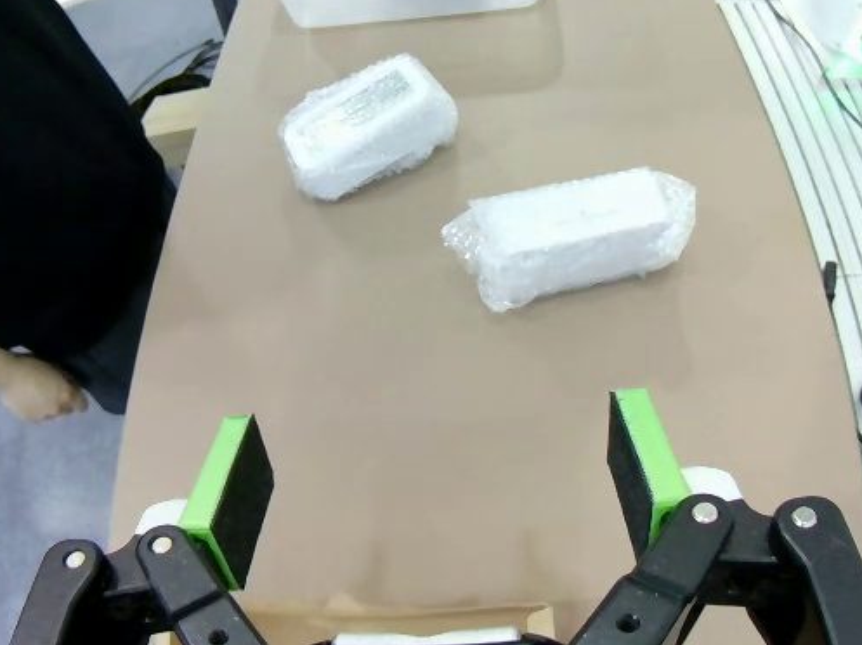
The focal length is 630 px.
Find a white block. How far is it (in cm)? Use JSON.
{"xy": [580, 233], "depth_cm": 43.1}
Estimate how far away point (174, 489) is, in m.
0.451
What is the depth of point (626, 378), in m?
0.449
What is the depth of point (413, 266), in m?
0.527
